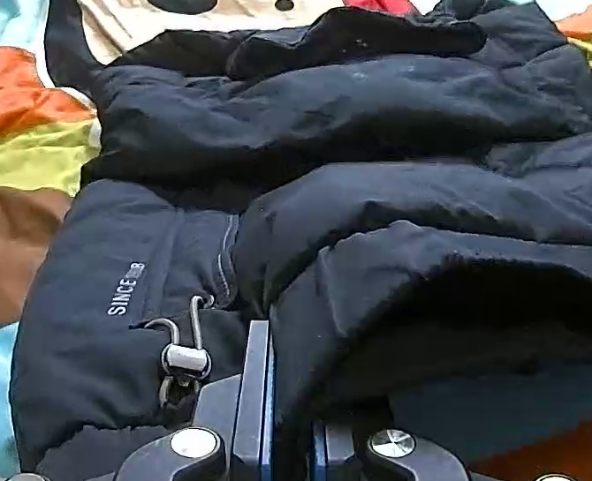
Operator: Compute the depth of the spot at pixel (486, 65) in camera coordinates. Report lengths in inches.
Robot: Approximately 15.2 inches.
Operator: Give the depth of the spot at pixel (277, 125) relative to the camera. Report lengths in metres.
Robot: Approximately 0.363 metres.
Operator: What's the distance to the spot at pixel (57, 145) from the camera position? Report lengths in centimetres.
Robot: Approximately 53.1 centimetres.
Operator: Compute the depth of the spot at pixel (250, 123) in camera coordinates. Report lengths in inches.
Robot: Approximately 14.7 inches.
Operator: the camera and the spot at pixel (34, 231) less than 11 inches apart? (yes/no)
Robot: No.
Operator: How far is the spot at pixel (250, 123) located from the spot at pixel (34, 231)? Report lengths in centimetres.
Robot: Approximately 18.2 centimetres.
